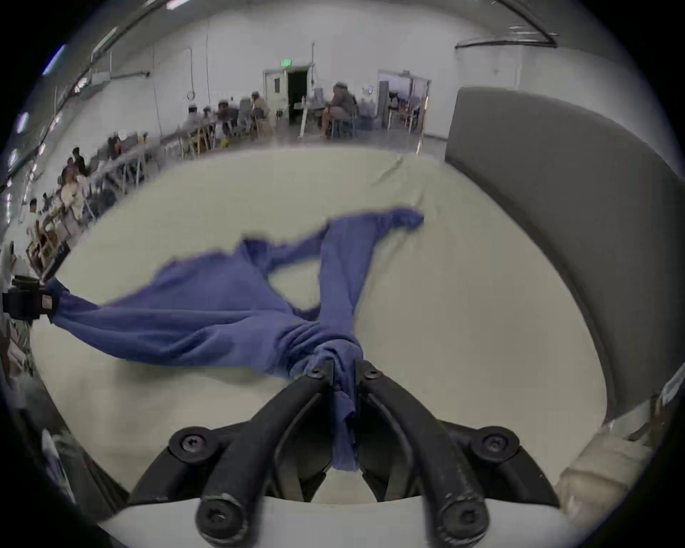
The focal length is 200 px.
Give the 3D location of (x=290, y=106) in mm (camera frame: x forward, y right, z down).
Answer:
(4881, -1659, -5323)

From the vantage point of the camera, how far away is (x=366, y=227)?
38.2cm

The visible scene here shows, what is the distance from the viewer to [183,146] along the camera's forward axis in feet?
10.39

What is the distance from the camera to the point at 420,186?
0.63 m

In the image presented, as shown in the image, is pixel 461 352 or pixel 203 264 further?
pixel 203 264

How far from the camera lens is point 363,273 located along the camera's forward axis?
315mm

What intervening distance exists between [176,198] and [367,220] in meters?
0.71

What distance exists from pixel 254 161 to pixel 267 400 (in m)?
0.96

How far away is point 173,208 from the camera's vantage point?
19.56 inches

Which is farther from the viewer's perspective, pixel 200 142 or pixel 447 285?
pixel 200 142

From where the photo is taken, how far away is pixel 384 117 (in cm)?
516.7

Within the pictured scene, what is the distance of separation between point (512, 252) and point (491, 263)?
0.13m

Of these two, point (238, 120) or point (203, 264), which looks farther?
point (238, 120)

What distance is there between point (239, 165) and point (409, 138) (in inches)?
220.28

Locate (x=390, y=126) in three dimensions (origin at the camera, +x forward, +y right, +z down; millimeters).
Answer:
(5454, 1584, -4907)

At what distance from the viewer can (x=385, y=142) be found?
376.8 centimetres

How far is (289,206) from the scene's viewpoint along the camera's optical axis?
1.574 ft

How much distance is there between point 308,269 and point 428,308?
196 millimetres

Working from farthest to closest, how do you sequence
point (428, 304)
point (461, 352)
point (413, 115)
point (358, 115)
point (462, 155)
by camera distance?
1. point (413, 115)
2. point (358, 115)
3. point (462, 155)
4. point (428, 304)
5. point (461, 352)

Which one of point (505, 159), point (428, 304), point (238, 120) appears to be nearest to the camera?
point (428, 304)

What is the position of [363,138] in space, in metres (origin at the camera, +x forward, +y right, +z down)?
(3.904, 0.465, -3.051)

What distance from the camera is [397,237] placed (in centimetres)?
40.3

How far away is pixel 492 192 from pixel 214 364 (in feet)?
3.25
